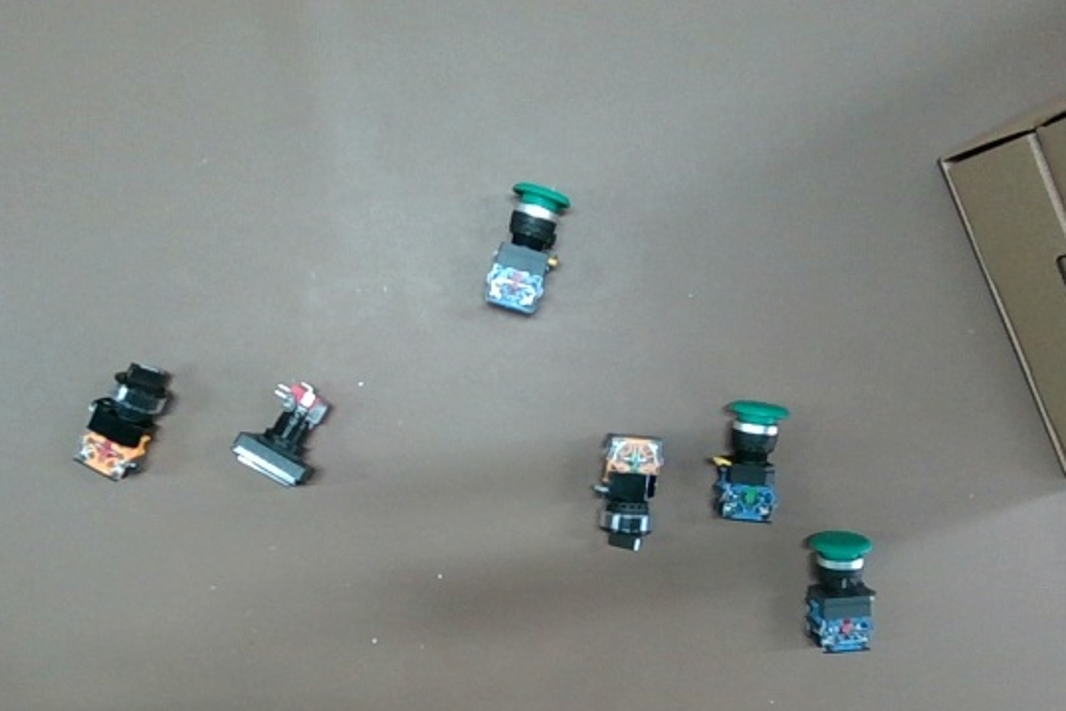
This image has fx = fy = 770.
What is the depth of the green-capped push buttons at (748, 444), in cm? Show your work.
Real span ≈ 7.7 cm
Endpoints: (739, 519), (754, 403)
Apparent span = sqrt((754 - 739)^2 + (519 - 403)^2) = 117 px
Distance from the camera = focal length * real span / apparent span = 770 * 7.7 / 117 = 50.7 cm
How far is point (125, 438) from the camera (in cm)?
50.8
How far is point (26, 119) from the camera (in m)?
0.502
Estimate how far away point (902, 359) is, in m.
0.516
